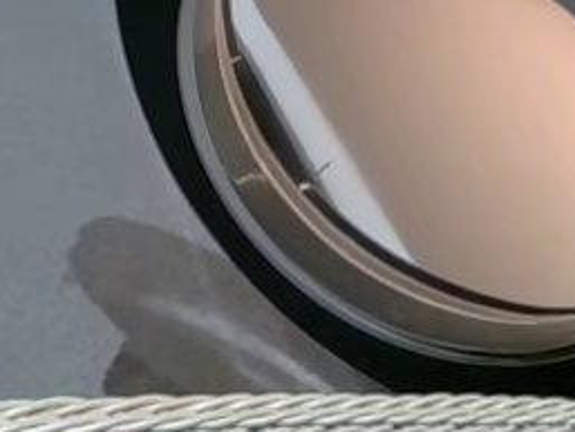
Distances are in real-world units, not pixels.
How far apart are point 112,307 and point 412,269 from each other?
42.4 cm

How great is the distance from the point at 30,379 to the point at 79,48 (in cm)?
44.4

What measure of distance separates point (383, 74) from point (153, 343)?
1.428ft

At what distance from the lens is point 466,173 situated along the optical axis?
0.40 m

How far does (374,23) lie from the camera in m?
0.39

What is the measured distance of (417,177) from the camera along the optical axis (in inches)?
16.06

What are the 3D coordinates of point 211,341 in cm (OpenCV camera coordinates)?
(-6.8, 10.8, 77.8)

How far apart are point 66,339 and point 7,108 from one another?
29.7cm

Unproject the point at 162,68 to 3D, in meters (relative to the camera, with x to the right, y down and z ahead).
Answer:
(-0.071, -0.083, 0.485)

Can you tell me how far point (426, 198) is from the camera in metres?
0.41

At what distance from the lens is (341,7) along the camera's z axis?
39.4 centimetres

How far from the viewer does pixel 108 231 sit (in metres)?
0.84

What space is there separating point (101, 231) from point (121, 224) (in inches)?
0.86

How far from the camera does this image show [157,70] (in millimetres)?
488

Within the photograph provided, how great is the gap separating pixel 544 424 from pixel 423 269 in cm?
12.7

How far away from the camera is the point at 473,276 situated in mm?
409

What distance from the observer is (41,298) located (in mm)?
771

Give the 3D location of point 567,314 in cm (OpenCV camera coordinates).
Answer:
(12.3, 4.3, 40.0)
